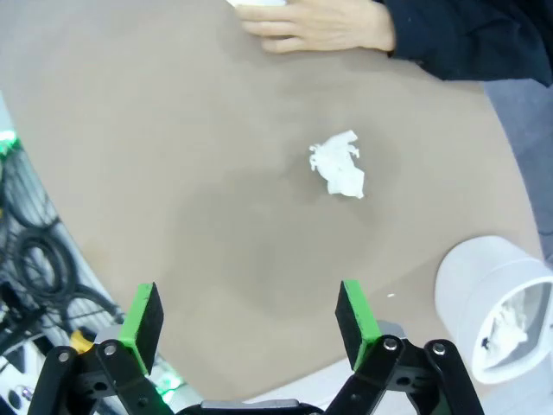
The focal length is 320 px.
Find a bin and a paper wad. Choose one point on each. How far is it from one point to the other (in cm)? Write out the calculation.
Bin: at (500, 309), depth ≈ 25.2 cm
Paper wad: at (339, 168), depth ≈ 34.5 cm
Difference across the image ≈ 21.6 cm
Depth difference = 34.5 - 25.2 = 9.3 cm
Distance = √(difference across the image² + depth difference²) = √(21.6² + 9.3²) = 23.5 cm
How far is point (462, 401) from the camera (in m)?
0.065
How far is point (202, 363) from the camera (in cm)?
44.5
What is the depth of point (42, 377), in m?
0.066
